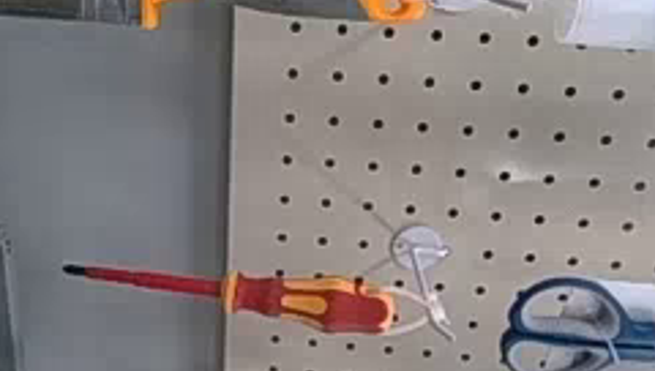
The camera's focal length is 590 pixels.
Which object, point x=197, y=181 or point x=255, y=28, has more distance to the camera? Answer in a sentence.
Point x=197, y=181 is further.
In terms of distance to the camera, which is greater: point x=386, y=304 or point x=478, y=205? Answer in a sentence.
Point x=478, y=205 sits farther back.
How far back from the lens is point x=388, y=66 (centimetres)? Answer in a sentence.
The camera is 38.6 centimeters from point x=388, y=66.
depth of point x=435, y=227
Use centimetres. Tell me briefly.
Around 42.3 centimeters.
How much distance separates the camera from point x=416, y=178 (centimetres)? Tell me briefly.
41.1 centimeters or so.
